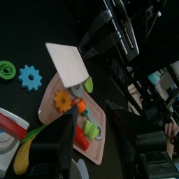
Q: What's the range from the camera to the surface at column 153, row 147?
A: Approx. 72 millimetres
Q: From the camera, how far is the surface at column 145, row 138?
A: Approx. 72 millimetres
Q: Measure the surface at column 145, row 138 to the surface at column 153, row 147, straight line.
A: Approx. 6 millimetres
